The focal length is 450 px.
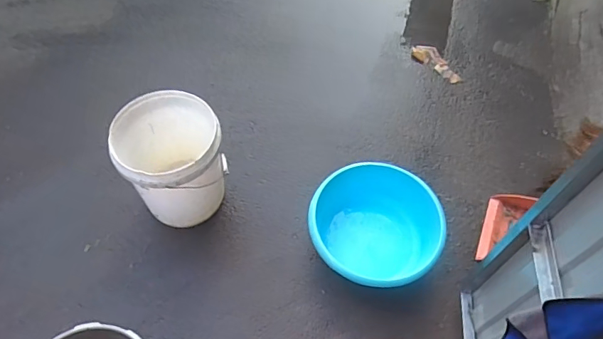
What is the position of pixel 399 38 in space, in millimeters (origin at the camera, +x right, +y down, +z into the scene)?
(424, -565, 1951)

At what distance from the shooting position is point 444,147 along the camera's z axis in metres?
1.694

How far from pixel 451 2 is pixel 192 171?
1.480 m

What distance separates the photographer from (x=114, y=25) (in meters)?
1.922

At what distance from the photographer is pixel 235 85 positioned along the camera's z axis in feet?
6.118

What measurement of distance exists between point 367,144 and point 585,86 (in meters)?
0.902

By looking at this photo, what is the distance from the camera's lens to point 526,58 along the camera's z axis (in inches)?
75.43

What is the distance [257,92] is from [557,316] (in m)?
1.405

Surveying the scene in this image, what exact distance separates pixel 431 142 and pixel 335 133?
367 mm

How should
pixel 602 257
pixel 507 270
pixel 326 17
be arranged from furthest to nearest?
pixel 326 17, pixel 507 270, pixel 602 257

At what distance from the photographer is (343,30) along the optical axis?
6.505 ft

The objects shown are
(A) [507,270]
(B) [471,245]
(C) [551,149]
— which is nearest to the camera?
(A) [507,270]

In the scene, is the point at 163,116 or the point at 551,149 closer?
the point at 163,116

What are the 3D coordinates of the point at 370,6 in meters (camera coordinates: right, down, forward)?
(0.315, -0.743, 2.050)

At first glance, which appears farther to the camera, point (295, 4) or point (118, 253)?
point (295, 4)

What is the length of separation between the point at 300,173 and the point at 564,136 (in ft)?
3.406

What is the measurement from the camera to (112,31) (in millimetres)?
1918

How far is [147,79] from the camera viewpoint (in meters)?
1.885

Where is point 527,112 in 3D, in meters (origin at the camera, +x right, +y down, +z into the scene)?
(0.889, -0.225, 1.767)

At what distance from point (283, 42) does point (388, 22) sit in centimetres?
47.1

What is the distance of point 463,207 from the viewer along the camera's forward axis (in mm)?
1561

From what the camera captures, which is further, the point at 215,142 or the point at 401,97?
the point at 401,97

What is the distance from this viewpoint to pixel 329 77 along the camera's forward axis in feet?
6.155
